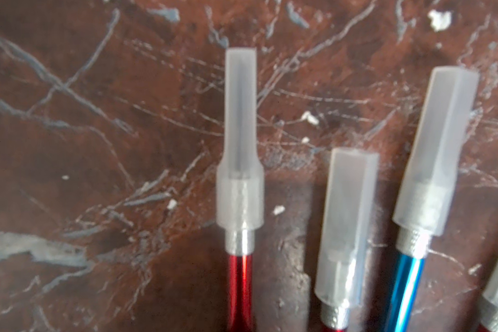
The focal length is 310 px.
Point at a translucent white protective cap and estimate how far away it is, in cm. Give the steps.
Position in the image: (426, 193)
Endpoints: (413, 142), (459, 155)
Size in pixels = sqrt((459 - 413)^2 + (155 - 142)^2) = 48 px
Physical size: about 1.2 cm
Depth = focal length * physical size / size in pixels = 310 * 1.2 / 48 = 7.8 cm
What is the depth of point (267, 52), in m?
0.079
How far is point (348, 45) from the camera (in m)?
0.081
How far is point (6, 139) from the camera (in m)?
0.078
